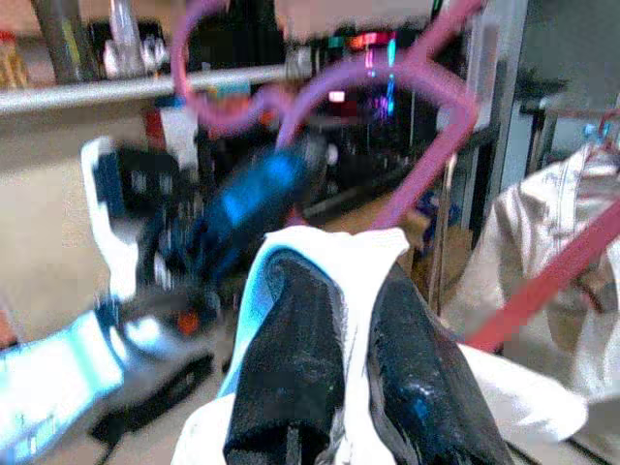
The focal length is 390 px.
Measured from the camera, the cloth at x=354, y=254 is 3.3in away.
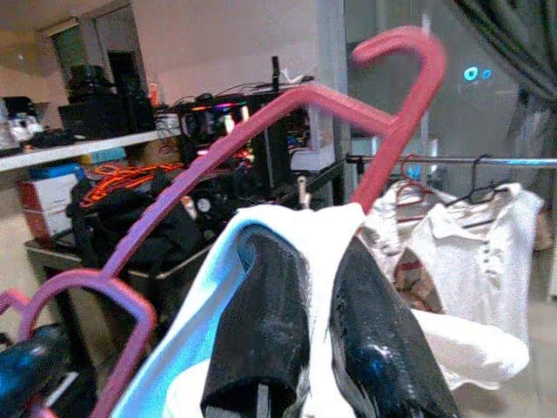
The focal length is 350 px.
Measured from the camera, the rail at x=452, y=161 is 30.6in away.
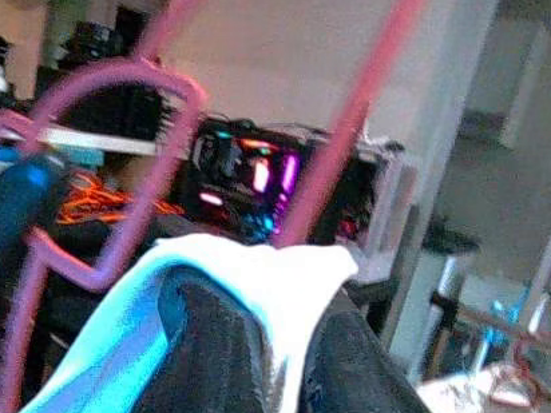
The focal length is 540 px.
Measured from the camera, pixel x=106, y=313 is 4.1in away.
